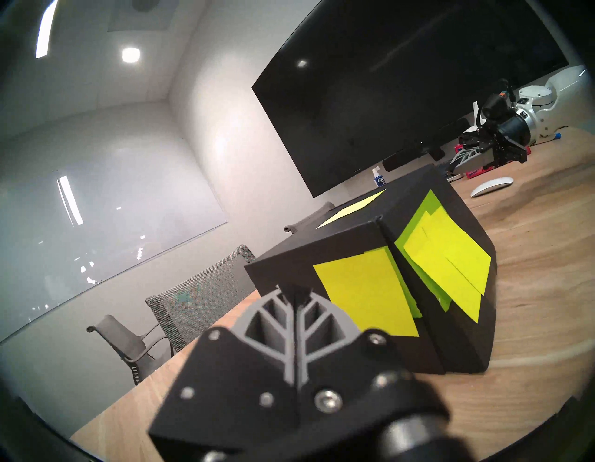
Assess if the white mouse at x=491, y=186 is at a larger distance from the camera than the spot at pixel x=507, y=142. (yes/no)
yes
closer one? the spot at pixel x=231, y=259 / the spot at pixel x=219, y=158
the spot at pixel x=231, y=259
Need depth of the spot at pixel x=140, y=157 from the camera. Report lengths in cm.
approx. 229.2 cm
